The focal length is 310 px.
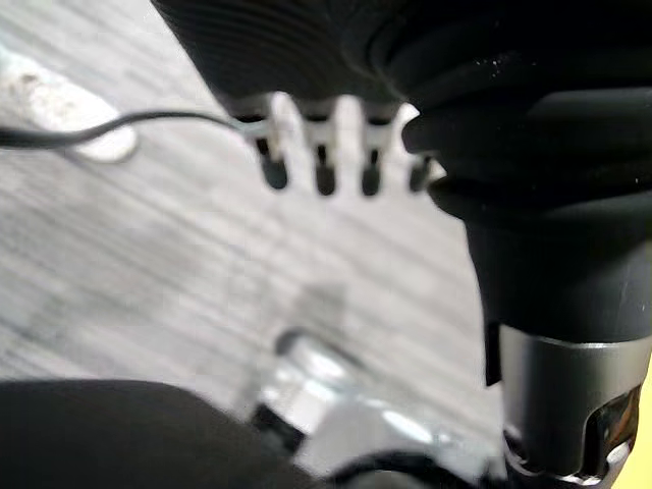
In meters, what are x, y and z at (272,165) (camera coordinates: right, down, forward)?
(-0.030, -0.042, 0.148)

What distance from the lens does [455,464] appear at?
21.8 cm

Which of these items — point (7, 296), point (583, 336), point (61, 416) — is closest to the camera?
point (583, 336)

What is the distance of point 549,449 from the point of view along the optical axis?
0.072m

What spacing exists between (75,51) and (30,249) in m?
0.405

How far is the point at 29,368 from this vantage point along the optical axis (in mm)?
486

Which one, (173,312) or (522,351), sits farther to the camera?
(173,312)

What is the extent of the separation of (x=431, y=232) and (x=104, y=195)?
0.647 m

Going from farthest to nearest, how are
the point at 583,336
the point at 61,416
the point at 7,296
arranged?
the point at 7,296, the point at 61,416, the point at 583,336

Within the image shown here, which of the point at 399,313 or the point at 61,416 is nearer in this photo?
the point at 61,416

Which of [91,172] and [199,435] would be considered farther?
[91,172]

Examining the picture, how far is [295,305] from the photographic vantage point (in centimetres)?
58.9

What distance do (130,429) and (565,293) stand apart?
13.3 cm

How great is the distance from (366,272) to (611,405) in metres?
0.569

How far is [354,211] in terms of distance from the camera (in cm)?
65.6

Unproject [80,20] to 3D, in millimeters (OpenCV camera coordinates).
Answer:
(-524, -477, 625)

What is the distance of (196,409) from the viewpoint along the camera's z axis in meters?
0.126

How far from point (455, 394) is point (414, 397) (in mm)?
89

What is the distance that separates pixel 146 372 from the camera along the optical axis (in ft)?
1.700

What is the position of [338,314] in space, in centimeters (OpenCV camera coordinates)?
(0.6, 12.0, 60.2)

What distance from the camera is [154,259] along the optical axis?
1.824ft

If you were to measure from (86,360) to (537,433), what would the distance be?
2.107ft

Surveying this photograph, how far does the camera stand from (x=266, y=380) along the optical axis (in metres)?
0.550
